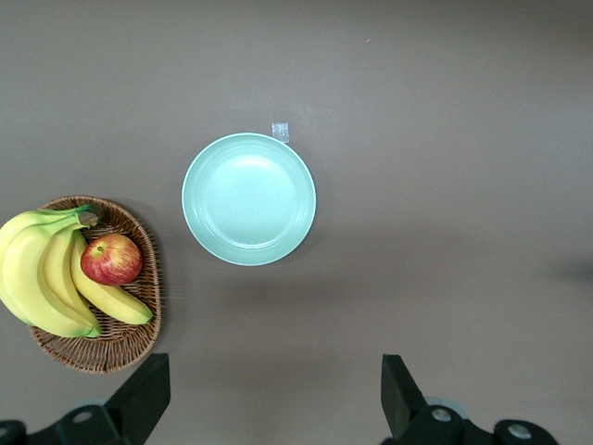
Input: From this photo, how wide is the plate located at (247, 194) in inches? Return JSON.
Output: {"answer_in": 7.8}
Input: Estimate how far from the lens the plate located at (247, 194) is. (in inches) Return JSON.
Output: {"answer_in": 21.8}
